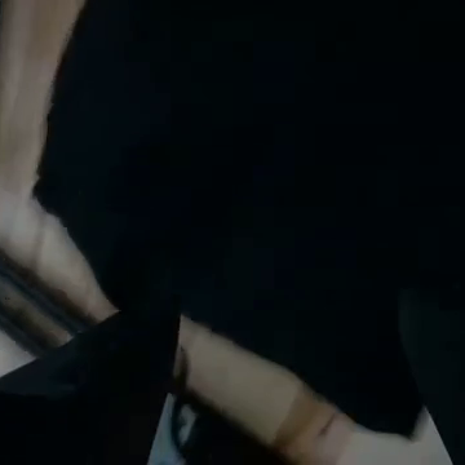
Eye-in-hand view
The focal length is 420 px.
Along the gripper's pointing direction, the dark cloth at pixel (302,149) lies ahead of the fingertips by 16 centimetres.
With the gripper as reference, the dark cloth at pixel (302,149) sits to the right.
